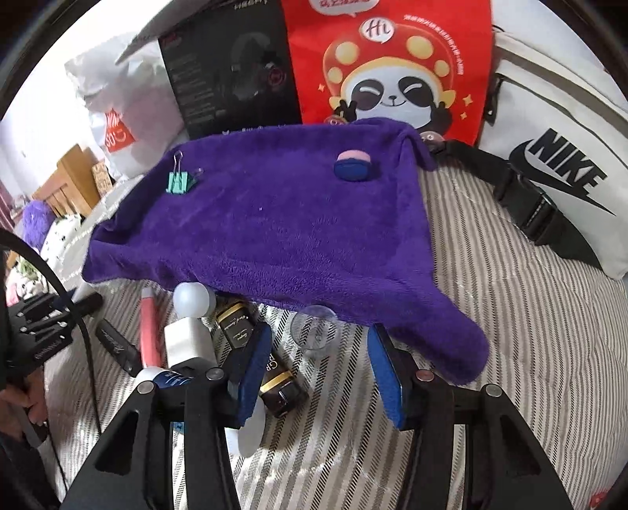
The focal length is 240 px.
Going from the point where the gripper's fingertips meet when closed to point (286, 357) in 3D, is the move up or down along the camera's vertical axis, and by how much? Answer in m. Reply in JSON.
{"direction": "down", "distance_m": 0.018}

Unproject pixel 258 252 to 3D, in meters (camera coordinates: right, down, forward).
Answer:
(-0.047, -0.011, 0.182)

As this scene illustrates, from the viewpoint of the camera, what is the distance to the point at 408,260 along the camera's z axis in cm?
12.6

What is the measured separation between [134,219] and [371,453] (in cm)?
32.9

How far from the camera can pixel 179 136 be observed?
33.1 cm

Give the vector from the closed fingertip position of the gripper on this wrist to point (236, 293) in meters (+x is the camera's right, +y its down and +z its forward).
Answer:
(-0.053, -0.020, 0.017)

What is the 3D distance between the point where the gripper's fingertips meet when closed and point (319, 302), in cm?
1.7

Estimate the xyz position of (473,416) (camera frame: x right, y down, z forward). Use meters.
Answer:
(0.053, 0.051, 0.058)

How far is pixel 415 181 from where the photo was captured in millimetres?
168

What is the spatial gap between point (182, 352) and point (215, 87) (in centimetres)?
34.5

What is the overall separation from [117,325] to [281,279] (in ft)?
0.581

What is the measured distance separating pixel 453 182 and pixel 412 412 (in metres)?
0.239

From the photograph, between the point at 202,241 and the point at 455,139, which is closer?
the point at 202,241

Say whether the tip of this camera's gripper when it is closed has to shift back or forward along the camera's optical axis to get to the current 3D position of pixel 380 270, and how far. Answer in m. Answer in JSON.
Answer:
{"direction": "forward", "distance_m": 0.030}

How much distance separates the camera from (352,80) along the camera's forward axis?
208 millimetres

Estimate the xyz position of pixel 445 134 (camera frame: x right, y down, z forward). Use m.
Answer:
(0.152, -0.159, 0.230)

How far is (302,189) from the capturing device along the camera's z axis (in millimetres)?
223

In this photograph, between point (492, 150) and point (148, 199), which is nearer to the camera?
point (492, 150)

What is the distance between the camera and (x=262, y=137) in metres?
0.264

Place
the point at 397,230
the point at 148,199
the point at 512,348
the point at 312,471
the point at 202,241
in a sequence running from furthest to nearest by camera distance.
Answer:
the point at 148,199 > the point at 202,241 > the point at 397,230 > the point at 512,348 > the point at 312,471

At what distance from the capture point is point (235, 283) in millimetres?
137

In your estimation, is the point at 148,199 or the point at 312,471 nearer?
the point at 312,471

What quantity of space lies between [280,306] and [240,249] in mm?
64

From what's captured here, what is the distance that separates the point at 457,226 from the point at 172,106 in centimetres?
44.3

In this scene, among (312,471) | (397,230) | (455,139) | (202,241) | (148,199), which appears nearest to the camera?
(312,471)

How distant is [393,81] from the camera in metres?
0.196

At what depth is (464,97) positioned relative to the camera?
7.23 inches
